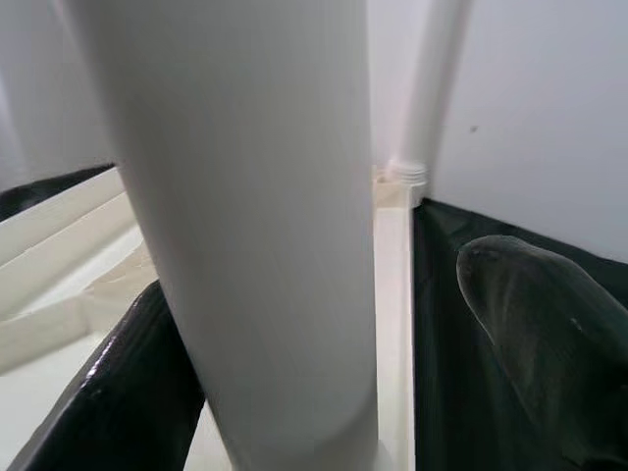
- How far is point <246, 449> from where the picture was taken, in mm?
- 75 millimeters
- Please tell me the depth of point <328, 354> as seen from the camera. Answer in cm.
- 6.6 centimeters
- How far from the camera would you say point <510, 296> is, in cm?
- 7.6 centimeters
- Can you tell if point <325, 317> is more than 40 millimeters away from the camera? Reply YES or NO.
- YES
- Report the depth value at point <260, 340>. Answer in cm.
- 6.2 centimeters
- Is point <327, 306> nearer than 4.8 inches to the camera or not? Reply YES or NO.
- YES
